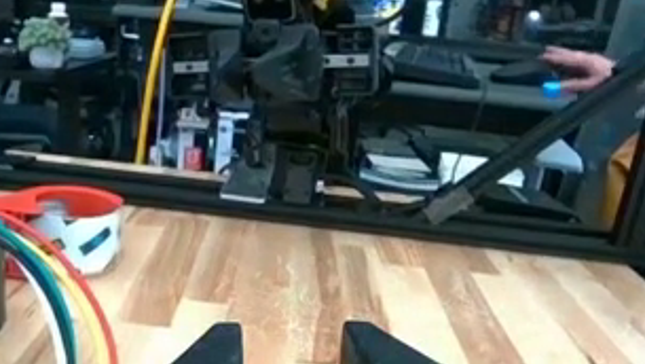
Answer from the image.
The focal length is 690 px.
Operator: Tell me how far into the scene point x=377, y=45 sits, measured from the camera. Report lengths in cm. Reply in plain English.
Robot: About 58.5 centimeters from the camera.
Operator: Tell me how far into the scene point x=127, y=362 sits, measured from the camera. Report lengths in cm. Reply in plain English.
Robot: About 43.4 centimeters from the camera.
Operator: Tell me how far into the scene point x=32, y=274 sits, measured from the camera. Report lengths in cm. Reply in plain English.
Robot: About 40.9 centimeters from the camera.
